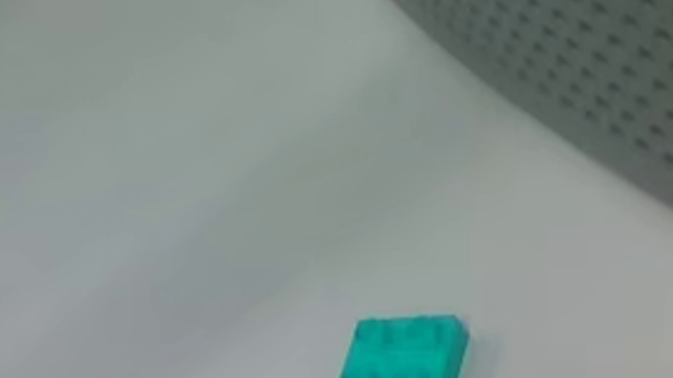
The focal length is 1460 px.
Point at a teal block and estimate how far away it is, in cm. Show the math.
Pixel: (405, 362)
Endpoints: (342, 371), (458, 371)
Apparent span = 458 - 342 = 116 px
Physical span ≈ 3.3 cm
Distance from the camera = focal length * physical span / apparent span = 1460 * 3.3 / 116 = 41.5 cm
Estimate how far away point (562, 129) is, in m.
0.419
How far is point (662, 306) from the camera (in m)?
0.378
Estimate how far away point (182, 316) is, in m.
0.479
